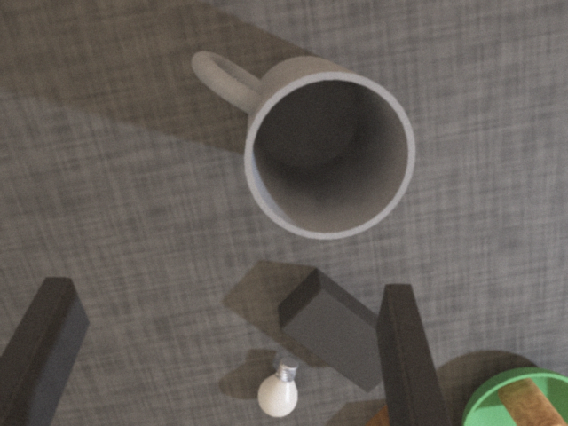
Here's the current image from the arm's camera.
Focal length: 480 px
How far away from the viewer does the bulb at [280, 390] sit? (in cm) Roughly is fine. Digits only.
36

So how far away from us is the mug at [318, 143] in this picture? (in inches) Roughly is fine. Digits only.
12

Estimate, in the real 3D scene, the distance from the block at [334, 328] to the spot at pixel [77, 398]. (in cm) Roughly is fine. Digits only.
22

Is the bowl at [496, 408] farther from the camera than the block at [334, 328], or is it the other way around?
bowl

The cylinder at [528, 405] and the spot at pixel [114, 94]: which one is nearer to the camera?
spot at pixel [114, 94]

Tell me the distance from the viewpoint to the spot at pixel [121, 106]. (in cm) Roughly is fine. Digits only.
30

